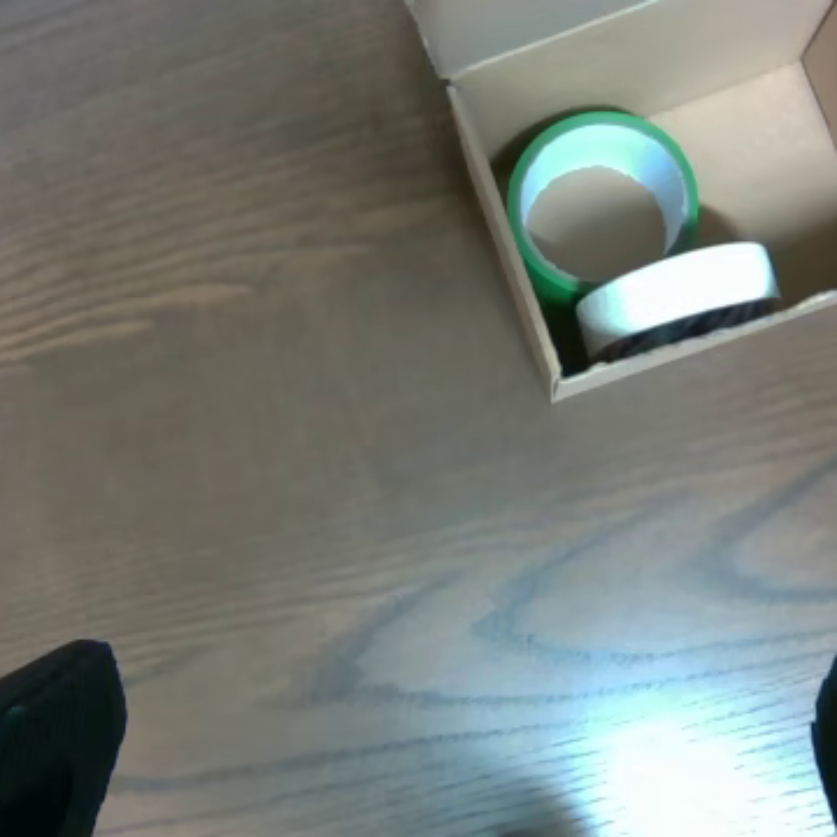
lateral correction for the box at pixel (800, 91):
right
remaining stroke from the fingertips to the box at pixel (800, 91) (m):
0.366
